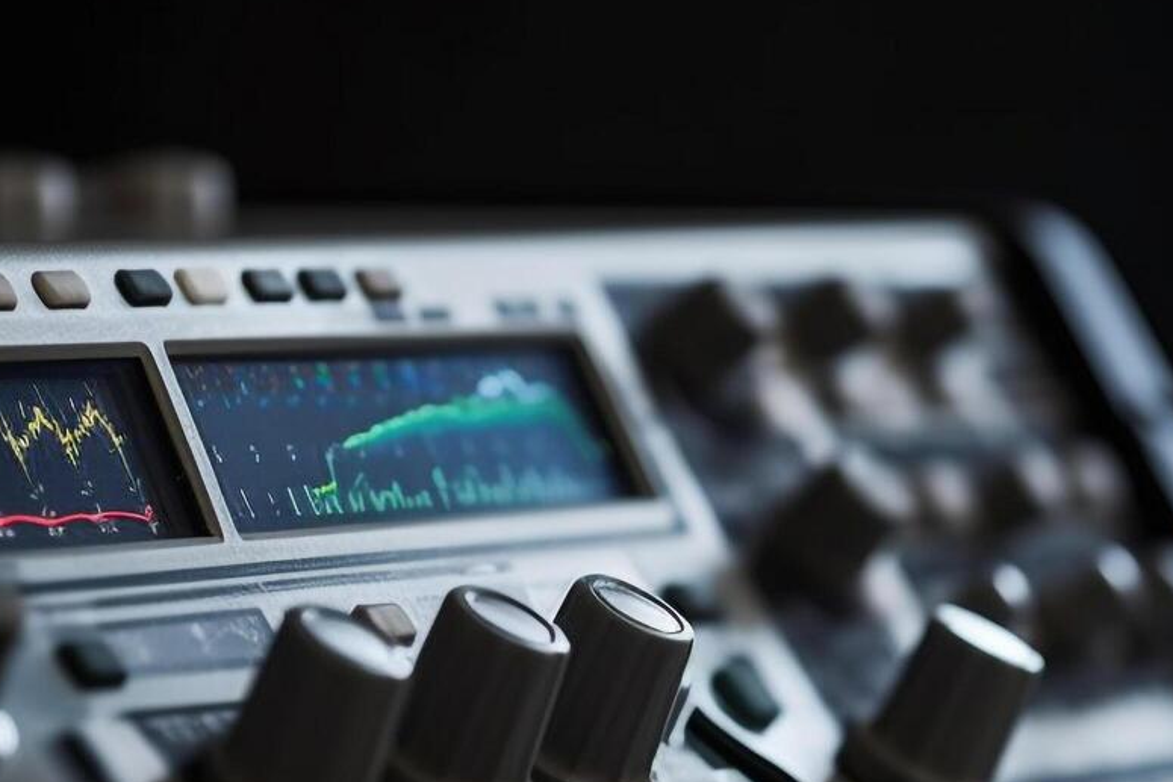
distance the waveform display at (400, 433) and the silver knob cap at (477, 717)
Reply in plain English.
Answer: 51 millimetres or so.
